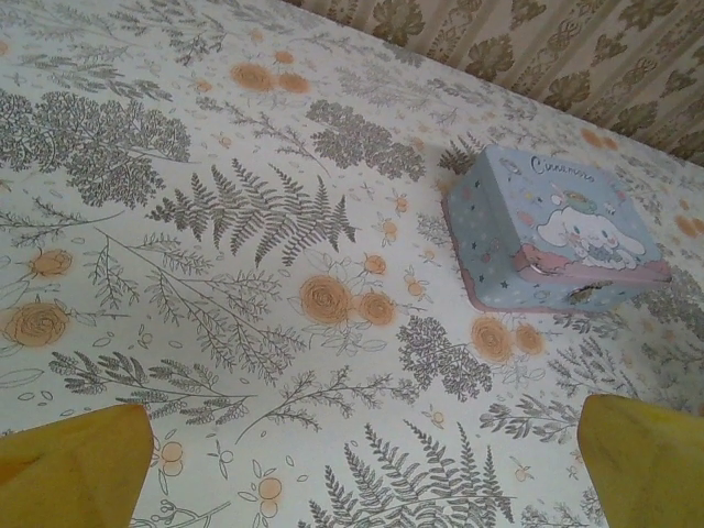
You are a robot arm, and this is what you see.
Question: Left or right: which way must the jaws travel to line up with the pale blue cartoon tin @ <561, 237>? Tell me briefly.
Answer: From what I can see, right.

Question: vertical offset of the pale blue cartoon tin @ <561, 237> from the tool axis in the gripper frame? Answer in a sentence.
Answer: Move the gripper 5.9 cm down.

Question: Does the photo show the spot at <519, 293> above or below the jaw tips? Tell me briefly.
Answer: In the photo, the spot at <519, 293> is above the jaw tips.

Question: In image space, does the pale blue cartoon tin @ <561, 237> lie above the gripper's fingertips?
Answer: Yes.

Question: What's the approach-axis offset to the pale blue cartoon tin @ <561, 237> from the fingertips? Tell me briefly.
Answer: 25.1 cm in the pointing direction.

